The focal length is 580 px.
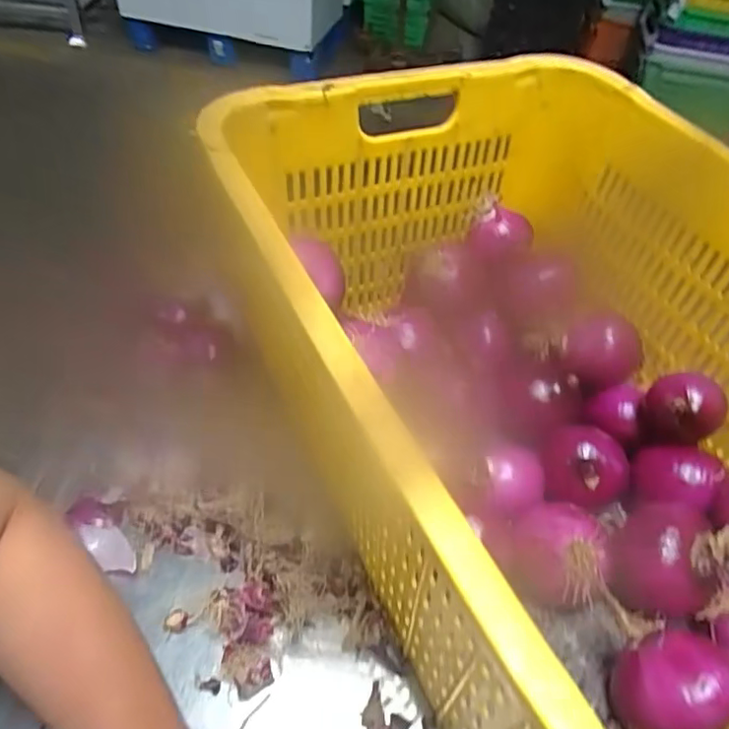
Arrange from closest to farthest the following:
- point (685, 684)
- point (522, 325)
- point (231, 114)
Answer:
point (685, 684)
point (231, 114)
point (522, 325)

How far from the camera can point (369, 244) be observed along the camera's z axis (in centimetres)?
65.8

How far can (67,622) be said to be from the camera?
32.3 centimetres

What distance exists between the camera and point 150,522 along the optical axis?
0.535m

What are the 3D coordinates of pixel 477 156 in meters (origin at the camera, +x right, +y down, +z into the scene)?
(0.122, -0.225, 0.634)

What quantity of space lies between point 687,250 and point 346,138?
13.21 inches

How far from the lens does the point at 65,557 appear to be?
340 millimetres

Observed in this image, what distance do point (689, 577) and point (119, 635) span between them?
42.0cm

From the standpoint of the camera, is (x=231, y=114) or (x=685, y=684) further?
(x=231, y=114)

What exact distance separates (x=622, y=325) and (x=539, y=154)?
23.2 centimetres

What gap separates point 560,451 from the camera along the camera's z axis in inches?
22.02

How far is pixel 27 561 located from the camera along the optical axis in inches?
12.73

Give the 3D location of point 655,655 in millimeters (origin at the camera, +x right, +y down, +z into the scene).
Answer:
(212, 212, 417)

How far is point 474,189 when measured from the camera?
0.664 meters

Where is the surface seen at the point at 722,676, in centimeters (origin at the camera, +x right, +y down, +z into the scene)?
(25.4, 22.1, 40.5)

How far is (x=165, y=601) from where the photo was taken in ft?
1.682

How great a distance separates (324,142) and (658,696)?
1.710 feet

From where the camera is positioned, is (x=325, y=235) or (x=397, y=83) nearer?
(x=397, y=83)

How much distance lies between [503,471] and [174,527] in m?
0.308

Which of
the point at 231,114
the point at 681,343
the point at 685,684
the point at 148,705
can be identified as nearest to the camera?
the point at 148,705

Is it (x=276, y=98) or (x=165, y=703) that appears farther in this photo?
(x=276, y=98)

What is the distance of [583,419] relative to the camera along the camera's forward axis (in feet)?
1.962

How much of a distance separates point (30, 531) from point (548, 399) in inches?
18.39
